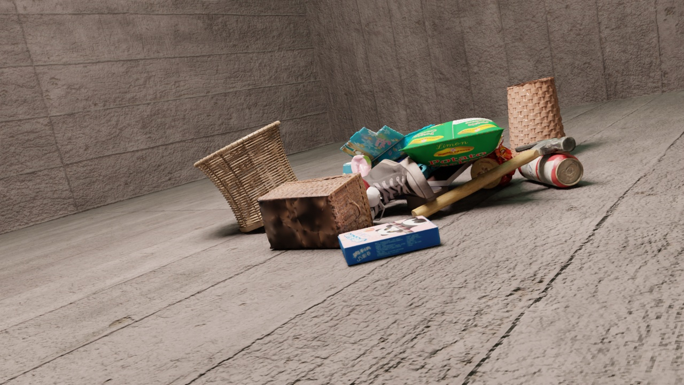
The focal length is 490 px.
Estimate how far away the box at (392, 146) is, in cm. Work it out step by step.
Edges: (340, 150), (433, 125)
Physical span ≈ 23.8 cm
Apparent span = sqrt((433 - 340)^2 + (150 - 125)^2) = 96 px
Distance = focal length * physical span / apparent span = 490 * 23.8 / 96 = 121.5 cm
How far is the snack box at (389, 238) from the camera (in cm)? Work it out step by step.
Edges: (341, 251), (438, 227)
Physical span ≈ 16.3 cm
Apparent span = sqrt((438 - 341)^2 + (251 - 227)^2) = 100 px
Distance = focal length * physical span / apparent span = 490 * 16.3 / 100 = 79.9 cm
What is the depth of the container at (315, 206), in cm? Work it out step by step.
Edges: (262, 221), (369, 207)
Physical span ≈ 20.7 cm
Apparent span = sqrt((369 - 262)^2 + (221 - 207)^2) = 108 px
Distance = focal length * physical span / apparent span = 490 * 20.7 / 108 = 93.9 cm
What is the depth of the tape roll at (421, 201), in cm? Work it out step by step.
Edges: (406, 204), (448, 188)
Physical span ≈ 9.8 cm
Apparent span = sqrt((448 - 406)^2 + (204 - 188)^2) = 45 px
Distance = focal length * physical span / apparent span = 490 * 9.8 / 45 = 106.7 cm
